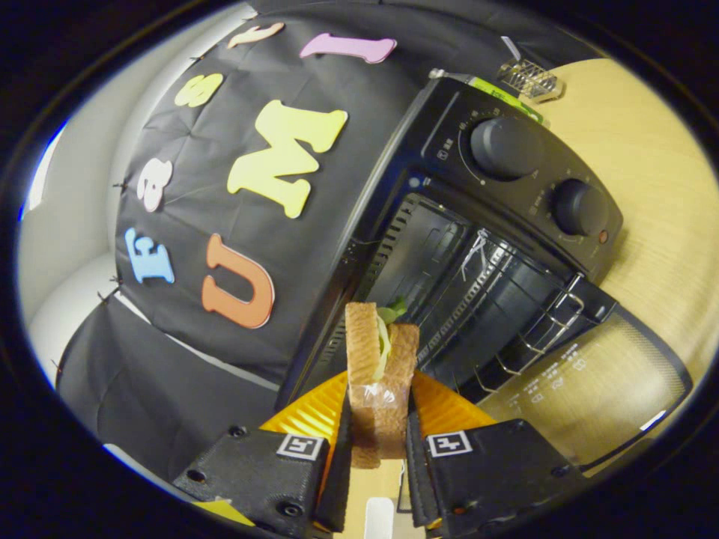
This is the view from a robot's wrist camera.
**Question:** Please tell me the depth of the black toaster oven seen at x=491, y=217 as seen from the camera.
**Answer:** 3.9 in.

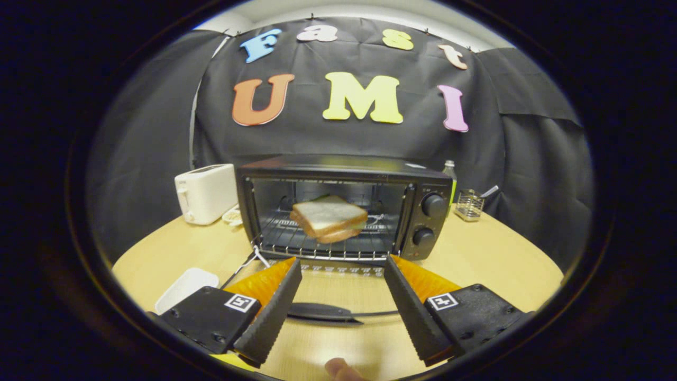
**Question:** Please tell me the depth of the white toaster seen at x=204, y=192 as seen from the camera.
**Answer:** 13.7 in.

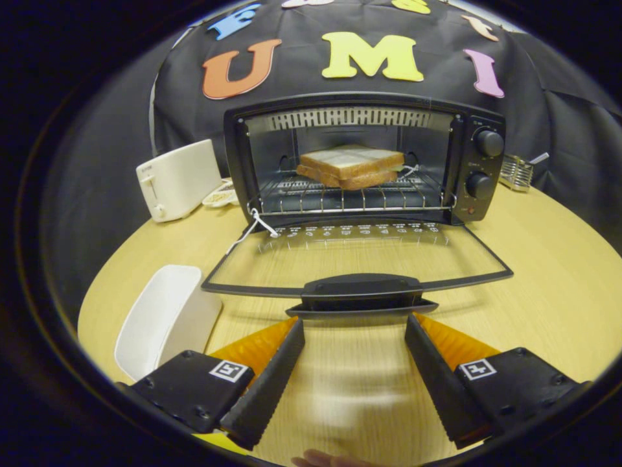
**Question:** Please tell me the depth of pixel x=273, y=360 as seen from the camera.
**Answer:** 3.5 in.

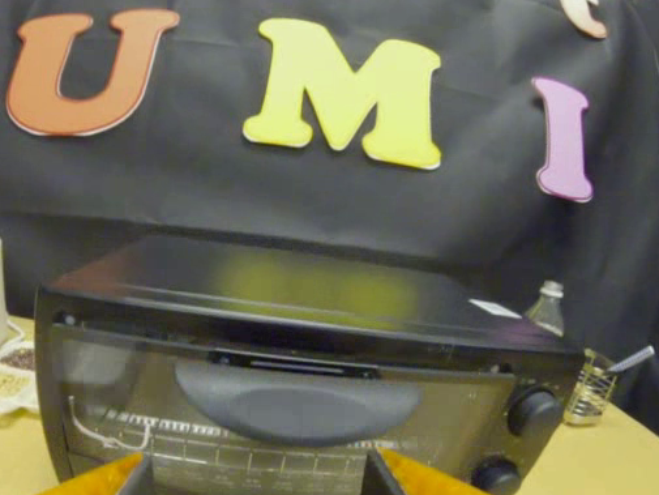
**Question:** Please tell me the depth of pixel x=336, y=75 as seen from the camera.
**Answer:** 28.5 in.

